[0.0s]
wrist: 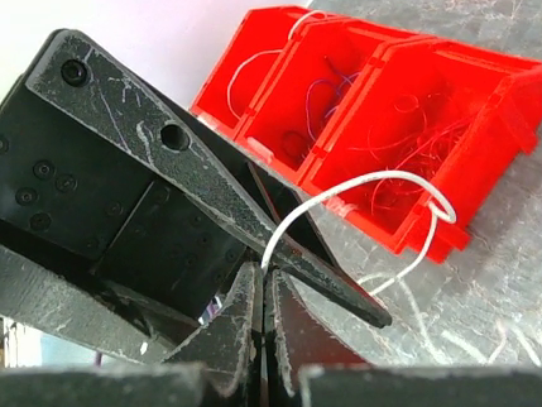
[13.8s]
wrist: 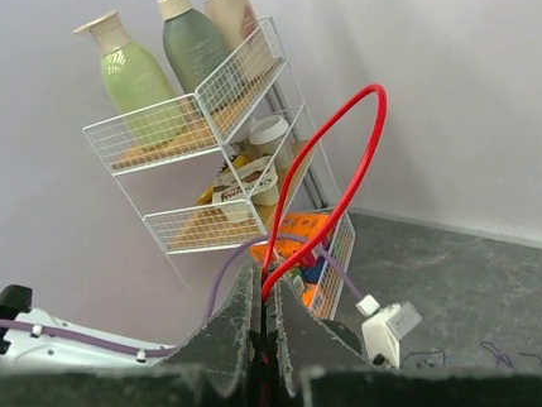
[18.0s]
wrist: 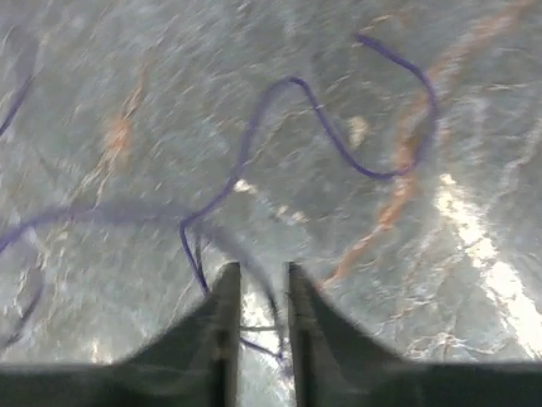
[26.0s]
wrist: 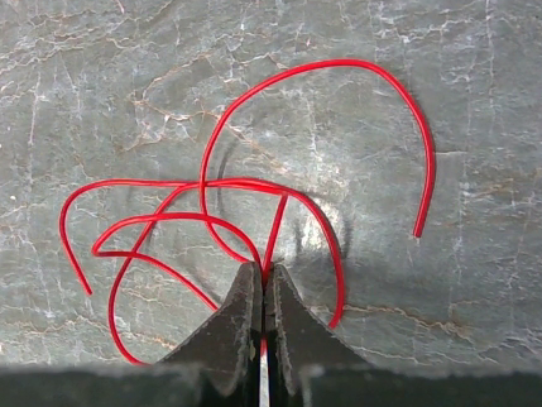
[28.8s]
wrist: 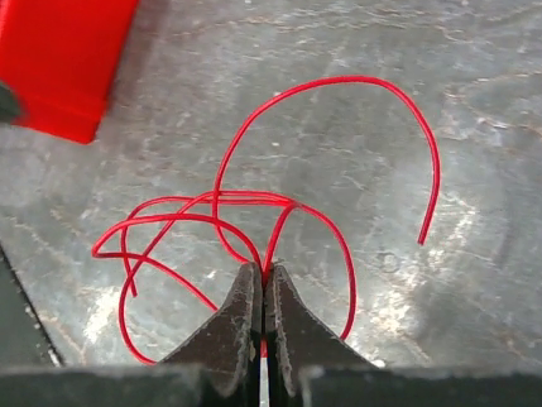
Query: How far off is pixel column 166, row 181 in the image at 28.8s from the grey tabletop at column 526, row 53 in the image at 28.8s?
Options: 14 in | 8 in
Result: 8 in
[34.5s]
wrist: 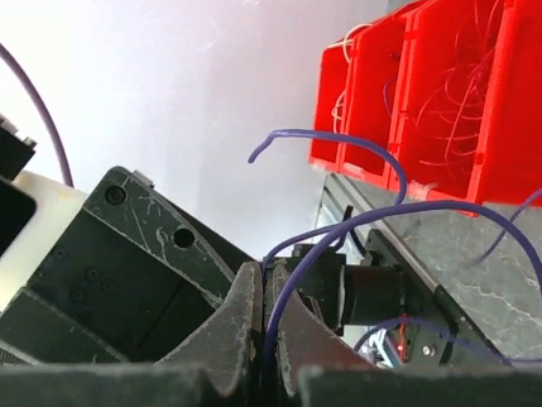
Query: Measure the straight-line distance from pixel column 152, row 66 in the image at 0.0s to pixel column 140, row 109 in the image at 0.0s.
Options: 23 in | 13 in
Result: 23 in
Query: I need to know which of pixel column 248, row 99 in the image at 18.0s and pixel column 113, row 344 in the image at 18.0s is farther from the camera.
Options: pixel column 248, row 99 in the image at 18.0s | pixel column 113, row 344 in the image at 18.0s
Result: pixel column 113, row 344 in the image at 18.0s
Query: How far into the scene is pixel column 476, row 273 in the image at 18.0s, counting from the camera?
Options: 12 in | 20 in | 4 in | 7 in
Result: 7 in
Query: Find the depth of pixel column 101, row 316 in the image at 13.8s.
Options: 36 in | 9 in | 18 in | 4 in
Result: 36 in
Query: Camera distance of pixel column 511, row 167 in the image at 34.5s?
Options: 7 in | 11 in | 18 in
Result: 11 in
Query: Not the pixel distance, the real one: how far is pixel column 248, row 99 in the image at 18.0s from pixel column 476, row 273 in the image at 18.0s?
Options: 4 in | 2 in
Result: 4 in
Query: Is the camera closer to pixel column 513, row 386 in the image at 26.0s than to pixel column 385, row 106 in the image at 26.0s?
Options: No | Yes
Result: Yes
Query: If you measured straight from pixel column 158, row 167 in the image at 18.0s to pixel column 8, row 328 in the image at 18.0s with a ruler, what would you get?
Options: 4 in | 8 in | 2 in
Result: 4 in
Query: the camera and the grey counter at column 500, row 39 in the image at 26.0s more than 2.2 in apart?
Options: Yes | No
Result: Yes
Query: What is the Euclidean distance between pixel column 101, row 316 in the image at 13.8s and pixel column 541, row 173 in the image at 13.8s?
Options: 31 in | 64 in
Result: 31 in
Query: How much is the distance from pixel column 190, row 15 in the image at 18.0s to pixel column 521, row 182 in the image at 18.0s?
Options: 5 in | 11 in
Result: 5 in
